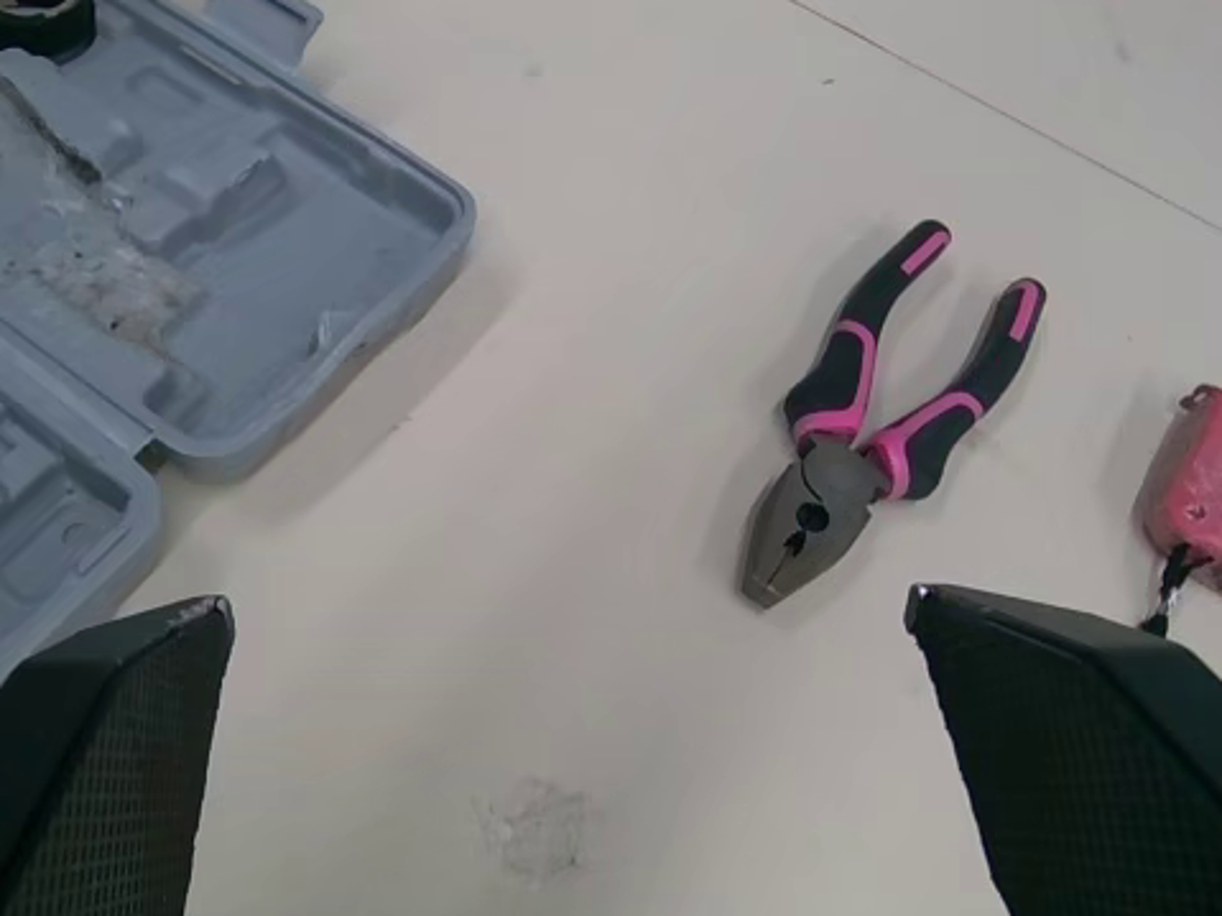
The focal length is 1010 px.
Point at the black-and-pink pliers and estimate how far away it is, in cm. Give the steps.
Position in the image: (812, 514)
Endpoints: (803, 380), (941, 472)
Size in the image = √((941 − 803)² + (472 − 380)²) = 166 px
Actual size ≈ 4.7 cm
Depth = focal length × actual size / size in the image = 1010 × 4.7 / 166 = 28.6 cm
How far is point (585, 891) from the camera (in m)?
0.236
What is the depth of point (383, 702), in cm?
24.9
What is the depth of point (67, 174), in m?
0.301
